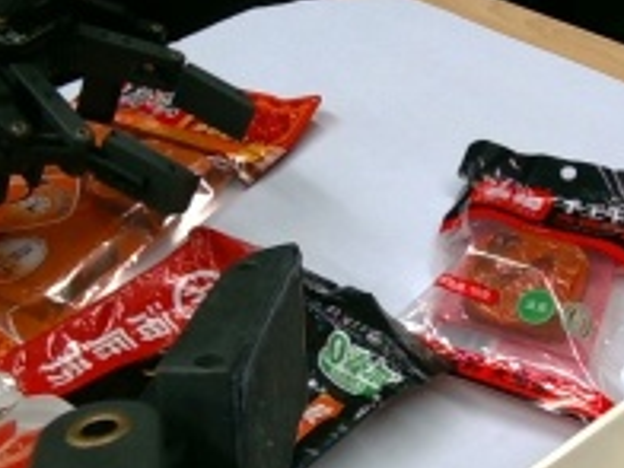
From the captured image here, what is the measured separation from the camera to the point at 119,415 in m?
0.07

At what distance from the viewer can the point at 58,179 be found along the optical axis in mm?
438

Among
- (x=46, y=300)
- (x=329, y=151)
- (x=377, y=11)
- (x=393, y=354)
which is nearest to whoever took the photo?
(x=393, y=354)

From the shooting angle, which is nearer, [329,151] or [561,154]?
[561,154]

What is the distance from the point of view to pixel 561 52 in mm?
514

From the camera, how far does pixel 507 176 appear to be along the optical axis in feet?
1.23

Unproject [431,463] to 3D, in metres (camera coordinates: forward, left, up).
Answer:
(0.269, -0.048, -0.091)

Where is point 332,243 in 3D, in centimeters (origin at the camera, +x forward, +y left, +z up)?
(37.9, -1.3, -0.5)

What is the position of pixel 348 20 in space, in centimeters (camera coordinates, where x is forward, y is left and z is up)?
(59.1, -3.3, 18.1)

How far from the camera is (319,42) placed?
568 mm

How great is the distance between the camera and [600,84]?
45.1 cm

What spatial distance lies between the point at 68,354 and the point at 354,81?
28.9 cm

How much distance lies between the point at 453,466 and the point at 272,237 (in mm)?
174

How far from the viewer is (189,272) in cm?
33.9

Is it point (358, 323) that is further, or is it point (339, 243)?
point (339, 243)

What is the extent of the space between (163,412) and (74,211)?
361 mm

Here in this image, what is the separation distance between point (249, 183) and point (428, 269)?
136 mm

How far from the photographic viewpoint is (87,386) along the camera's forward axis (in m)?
0.30

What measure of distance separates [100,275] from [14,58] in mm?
123

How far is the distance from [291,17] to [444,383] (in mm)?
412

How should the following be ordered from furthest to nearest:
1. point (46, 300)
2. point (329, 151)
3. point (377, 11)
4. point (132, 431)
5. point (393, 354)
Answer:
point (377, 11) > point (329, 151) > point (46, 300) > point (393, 354) > point (132, 431)

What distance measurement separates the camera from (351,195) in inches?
16.10

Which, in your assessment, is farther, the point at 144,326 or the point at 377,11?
the point at 377,11
